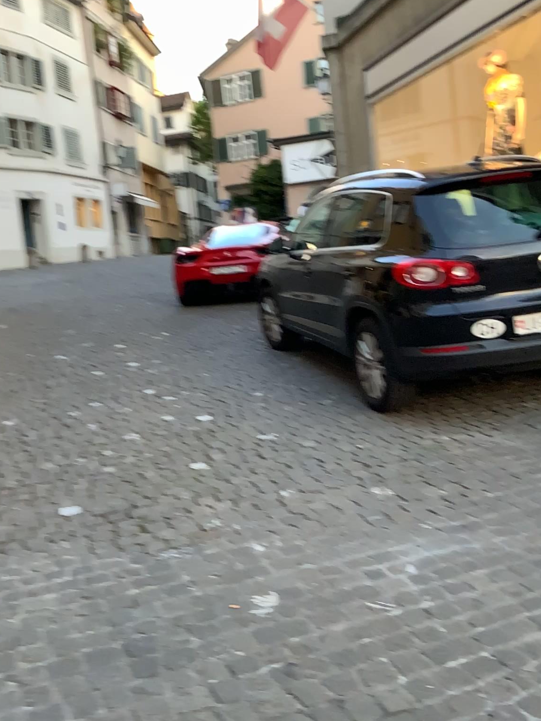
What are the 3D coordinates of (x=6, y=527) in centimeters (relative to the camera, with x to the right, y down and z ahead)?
(-123, 78, 354)

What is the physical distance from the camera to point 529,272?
475 cm

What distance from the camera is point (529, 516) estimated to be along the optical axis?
3409mm

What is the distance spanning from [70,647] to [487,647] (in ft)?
4.38

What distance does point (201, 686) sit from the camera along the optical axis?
7.46 ft

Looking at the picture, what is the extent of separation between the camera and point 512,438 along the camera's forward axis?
449 centimetres

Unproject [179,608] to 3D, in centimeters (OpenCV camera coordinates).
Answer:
(-32, 88, 273)

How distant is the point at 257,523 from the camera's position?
349cm

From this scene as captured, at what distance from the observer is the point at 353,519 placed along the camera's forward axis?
11.4 ft

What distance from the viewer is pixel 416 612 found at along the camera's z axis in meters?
2.67

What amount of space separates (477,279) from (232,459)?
186 centimetres

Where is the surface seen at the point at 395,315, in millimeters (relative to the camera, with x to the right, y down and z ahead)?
(800, -292, 4832)

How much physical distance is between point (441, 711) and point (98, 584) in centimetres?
138

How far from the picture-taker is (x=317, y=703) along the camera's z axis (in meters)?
2.19

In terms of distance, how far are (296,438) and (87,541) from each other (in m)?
1.76

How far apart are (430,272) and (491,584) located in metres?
2.36

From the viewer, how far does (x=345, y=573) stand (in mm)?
2970
